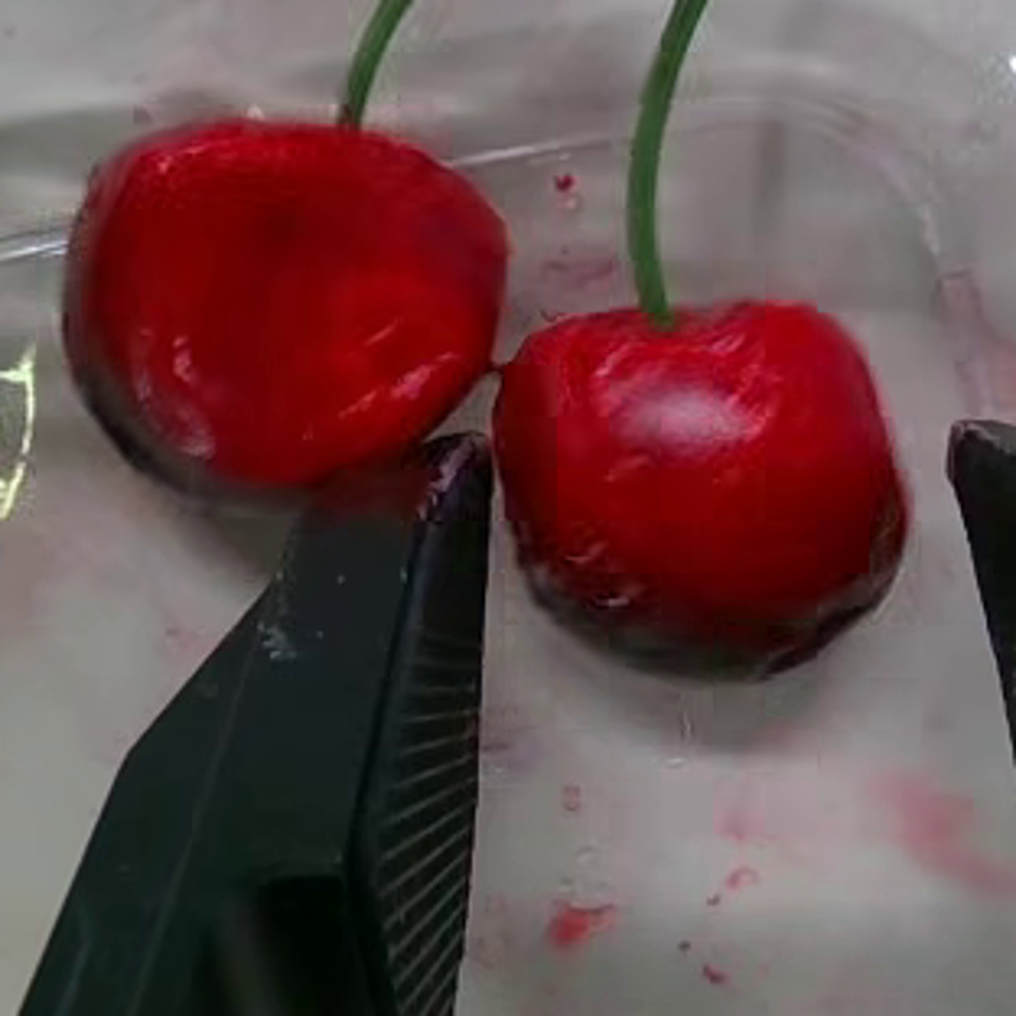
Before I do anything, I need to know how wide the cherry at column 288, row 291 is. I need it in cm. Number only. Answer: 3.4
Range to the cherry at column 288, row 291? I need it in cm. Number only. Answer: 9.8
